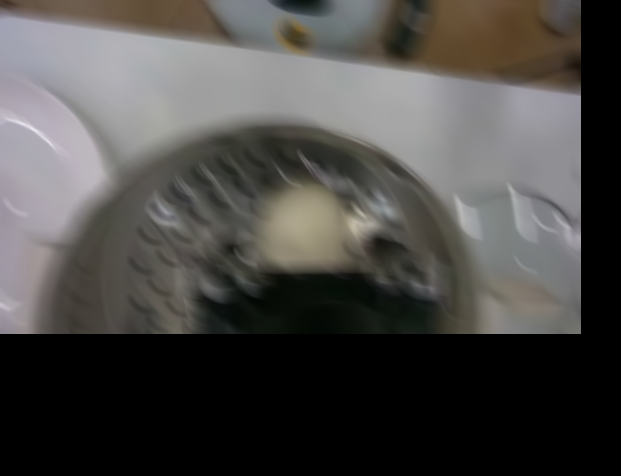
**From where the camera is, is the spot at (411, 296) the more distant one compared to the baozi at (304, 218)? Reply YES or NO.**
NO

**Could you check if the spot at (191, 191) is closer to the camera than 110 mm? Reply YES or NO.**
NO

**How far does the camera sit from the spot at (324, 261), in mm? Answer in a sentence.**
The photo places the spot at (324, 261) at a depth of 233 mm.

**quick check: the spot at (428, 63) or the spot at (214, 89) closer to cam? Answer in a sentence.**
Of the spot at (214, 89) and the spot at (428, 63), the one nearer the lens is the spot at (214, 89).

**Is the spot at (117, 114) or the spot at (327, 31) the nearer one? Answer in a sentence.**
For the spot at (117, 114) versus the spot at (327, 31), closer to the camera is the spot at (117, 114).

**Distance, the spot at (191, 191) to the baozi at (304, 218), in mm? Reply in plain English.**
Straight-line distance, the spot at (191, 191) to the baozi at (304, 218): 101 mm.

